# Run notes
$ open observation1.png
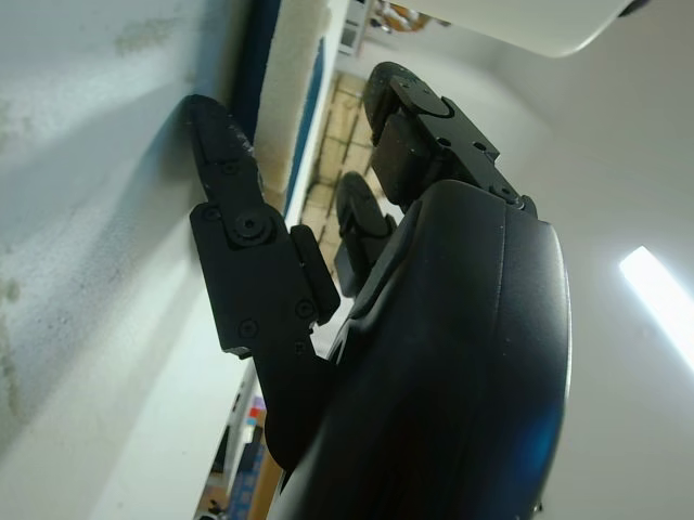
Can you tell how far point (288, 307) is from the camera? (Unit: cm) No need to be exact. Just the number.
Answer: 8
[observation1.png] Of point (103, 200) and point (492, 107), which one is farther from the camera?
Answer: point (492, 107)
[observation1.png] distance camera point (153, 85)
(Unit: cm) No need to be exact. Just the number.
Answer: 9
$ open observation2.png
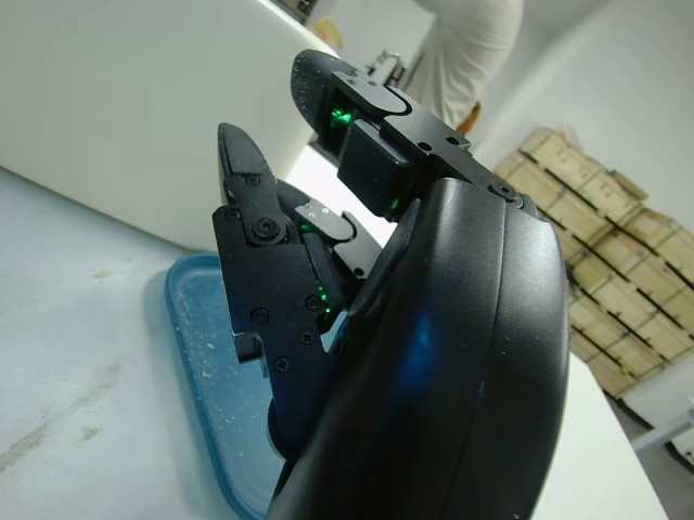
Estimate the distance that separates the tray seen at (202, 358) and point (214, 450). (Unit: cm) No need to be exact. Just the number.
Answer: 5
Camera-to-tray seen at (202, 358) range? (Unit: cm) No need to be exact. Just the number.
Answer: 20
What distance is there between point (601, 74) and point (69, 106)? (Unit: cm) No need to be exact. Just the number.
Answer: 406
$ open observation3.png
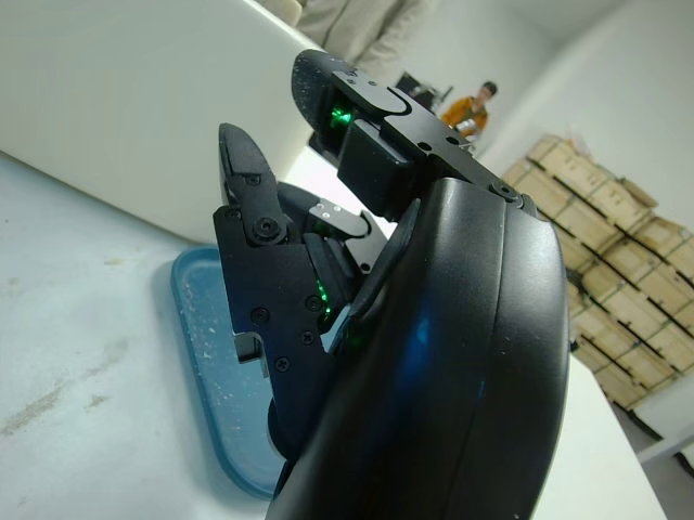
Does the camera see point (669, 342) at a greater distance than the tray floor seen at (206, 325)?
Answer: Yes
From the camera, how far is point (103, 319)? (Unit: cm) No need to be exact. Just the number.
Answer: 19
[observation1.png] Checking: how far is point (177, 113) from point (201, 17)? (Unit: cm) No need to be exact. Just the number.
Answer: 3
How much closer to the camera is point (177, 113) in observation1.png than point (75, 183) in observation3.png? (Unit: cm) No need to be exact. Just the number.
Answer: 13
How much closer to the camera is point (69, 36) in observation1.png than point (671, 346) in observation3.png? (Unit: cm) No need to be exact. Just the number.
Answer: 260
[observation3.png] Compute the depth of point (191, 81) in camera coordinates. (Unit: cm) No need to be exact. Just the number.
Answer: 21
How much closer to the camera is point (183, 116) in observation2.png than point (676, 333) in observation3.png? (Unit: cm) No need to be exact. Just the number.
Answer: 243
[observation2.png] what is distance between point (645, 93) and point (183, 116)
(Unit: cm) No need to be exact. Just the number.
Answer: 404
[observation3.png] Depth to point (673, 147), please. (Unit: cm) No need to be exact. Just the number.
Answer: 272
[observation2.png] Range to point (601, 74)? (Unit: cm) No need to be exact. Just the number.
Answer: 291
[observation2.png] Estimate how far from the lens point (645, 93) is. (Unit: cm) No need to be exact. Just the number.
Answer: 277
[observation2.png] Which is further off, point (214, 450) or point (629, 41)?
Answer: point (629, 41)
